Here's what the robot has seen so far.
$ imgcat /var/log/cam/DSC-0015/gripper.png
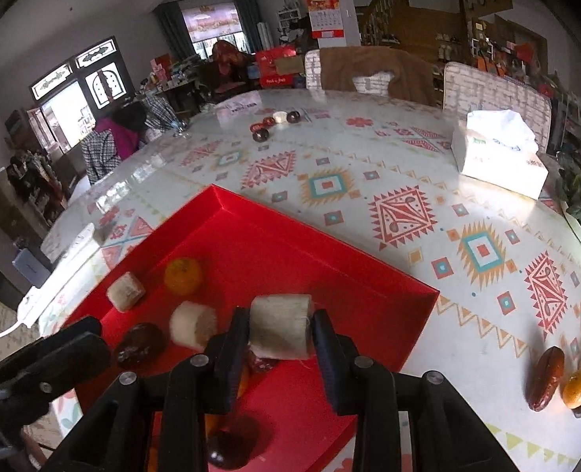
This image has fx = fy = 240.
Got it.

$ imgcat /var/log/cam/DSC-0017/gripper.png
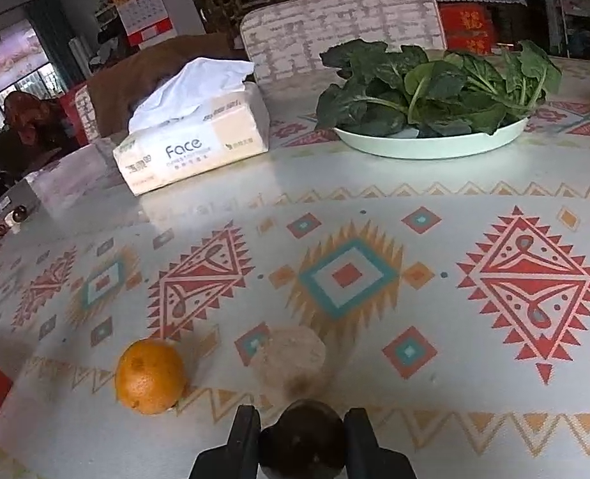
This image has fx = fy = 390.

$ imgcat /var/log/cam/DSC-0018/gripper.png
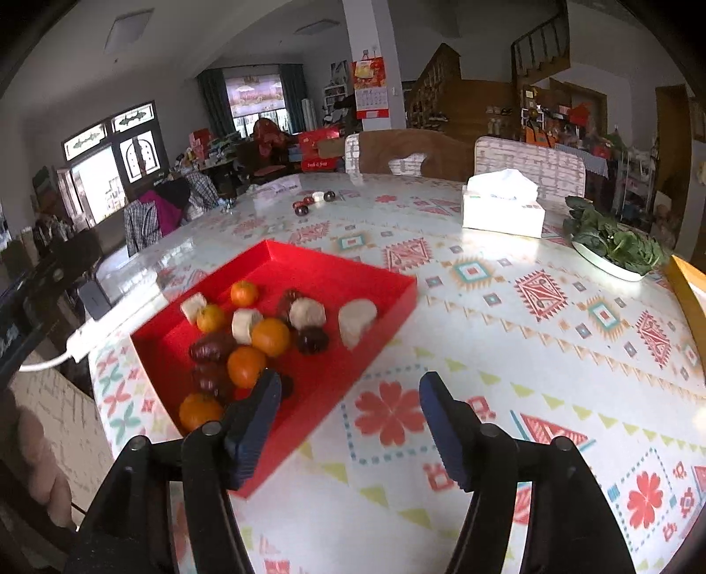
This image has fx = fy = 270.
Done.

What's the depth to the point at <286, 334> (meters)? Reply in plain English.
Close to 0.230 meters.
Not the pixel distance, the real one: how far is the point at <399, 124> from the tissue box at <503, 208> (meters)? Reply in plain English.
About 2.521 meters apart.
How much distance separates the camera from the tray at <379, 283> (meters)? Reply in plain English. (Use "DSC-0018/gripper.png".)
It's roughly 0.277 meters from the lens.
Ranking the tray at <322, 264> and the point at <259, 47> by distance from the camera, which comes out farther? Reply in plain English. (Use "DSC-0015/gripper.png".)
The point at <259, 47>, I'd say.
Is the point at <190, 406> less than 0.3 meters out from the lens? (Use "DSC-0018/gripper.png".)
yes
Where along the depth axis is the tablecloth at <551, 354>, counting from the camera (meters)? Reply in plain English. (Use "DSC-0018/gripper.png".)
The camera is 0.193 meters from the tablecloth at <551, 354>.
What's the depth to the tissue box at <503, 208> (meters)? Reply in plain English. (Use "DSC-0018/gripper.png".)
I'd estimate 0.347 meters.
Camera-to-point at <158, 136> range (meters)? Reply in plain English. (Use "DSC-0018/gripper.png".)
Depth: 3.263 meters.
